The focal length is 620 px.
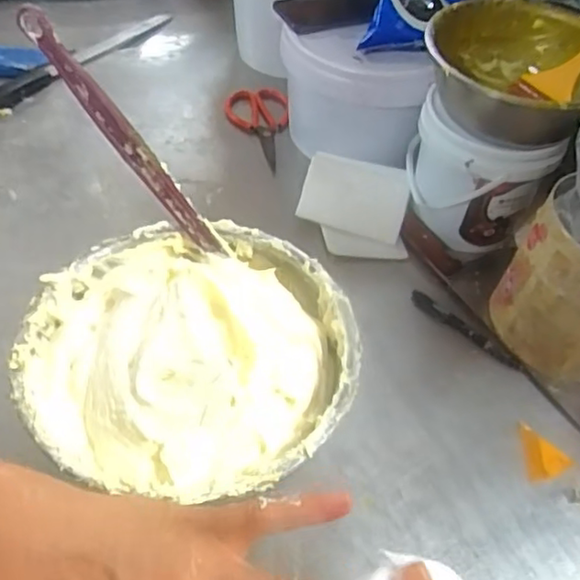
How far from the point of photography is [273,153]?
2.857ft

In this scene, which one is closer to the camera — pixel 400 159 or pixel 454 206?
pixel 454 206

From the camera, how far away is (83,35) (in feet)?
3.723

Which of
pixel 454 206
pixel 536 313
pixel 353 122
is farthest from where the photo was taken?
pixel 353 122

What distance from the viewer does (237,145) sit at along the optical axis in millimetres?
888

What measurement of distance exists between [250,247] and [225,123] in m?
0.377

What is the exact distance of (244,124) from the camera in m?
0.913

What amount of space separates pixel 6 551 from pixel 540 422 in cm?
51.1

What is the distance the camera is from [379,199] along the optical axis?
772 millimetres

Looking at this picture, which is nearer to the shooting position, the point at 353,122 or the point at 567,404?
the point at 567,404

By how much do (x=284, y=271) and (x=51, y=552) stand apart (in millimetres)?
369

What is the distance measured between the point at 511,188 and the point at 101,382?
0.467 meters

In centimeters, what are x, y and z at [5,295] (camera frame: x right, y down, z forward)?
(-30.9, 0.5, 68.4)

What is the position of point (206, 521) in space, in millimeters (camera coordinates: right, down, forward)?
(-37, 104, 282)

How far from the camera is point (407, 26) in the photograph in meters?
0.728

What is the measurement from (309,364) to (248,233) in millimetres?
147

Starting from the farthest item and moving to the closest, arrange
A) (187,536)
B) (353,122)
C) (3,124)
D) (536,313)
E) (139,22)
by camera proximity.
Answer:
(139,22)
(3,124)
(353,122)
(536,313)
(187,536)

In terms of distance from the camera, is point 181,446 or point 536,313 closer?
point 181,446

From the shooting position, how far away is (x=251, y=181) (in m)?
0.819

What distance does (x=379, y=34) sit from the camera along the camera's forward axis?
0.737 m

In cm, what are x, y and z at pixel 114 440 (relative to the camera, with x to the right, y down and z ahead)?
(-13.0, 11.2, 46.3)

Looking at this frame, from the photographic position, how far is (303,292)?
584 mm

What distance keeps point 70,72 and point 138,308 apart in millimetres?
235
